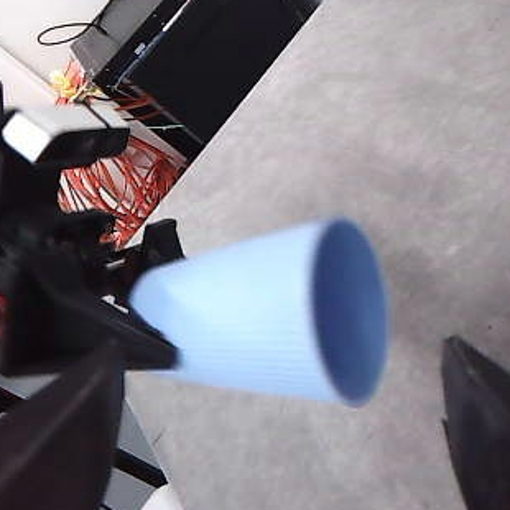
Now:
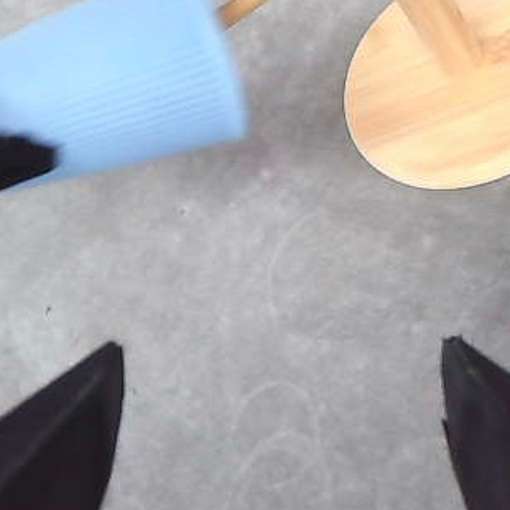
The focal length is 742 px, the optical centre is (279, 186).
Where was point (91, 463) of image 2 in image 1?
on the gripper
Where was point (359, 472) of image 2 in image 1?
out of view
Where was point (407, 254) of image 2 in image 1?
out of view
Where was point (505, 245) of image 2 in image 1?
out of view
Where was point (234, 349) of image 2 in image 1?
out of view
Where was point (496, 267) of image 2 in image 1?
out of view
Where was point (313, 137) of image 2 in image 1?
out of view
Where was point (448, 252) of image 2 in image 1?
out of view
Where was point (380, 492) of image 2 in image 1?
out of view
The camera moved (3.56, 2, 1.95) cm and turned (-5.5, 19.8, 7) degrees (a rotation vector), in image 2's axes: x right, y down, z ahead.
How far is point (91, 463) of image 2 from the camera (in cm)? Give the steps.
Same point in image 1: it moves with the camera, so can't triangulate
Estimated depth ≈ 10.6 cm
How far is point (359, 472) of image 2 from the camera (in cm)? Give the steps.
Same point in image 1: out of view, so can't triangulate
Estimated depth ≈ 36.3 cm
